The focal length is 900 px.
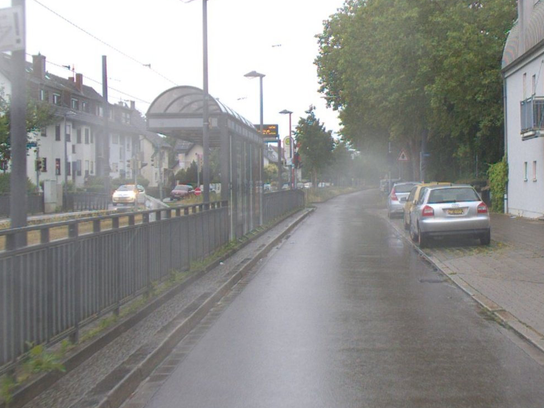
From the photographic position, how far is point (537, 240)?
68.1 ft

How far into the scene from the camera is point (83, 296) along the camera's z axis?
7540 millimetres

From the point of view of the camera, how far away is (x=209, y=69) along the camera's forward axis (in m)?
16.2

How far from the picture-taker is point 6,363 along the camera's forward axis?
5.78 metres

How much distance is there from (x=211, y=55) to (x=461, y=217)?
7623 millimetres

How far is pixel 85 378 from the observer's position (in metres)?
6.72

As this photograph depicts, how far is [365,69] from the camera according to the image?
4463 centimetres

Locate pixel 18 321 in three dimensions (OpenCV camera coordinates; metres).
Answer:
(-1.62, 0.72, 5.94)

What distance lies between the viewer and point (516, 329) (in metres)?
9.54

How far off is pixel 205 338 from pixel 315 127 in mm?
64860

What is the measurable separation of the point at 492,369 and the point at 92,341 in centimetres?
333

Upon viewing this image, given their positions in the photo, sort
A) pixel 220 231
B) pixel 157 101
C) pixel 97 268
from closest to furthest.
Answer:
pixel 97 268 < pixel 220 231 < pixel 157 101

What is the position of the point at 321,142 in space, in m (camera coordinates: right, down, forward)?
(4.04, -4.80, 72.87)

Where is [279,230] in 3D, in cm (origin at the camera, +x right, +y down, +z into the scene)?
(21, 75, 2631)

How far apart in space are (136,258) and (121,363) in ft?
7.78

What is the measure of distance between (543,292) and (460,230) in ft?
27.8

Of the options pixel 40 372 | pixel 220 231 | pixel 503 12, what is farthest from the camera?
pixel 503 12

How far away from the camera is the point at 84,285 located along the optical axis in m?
7.53

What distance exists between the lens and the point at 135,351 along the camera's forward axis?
771 cm

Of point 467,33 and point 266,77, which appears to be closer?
point 266,77

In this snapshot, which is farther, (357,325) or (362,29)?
(362,29)

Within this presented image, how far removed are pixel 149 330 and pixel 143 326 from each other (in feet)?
0.48

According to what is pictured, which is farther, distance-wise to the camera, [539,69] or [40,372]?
[539,69]
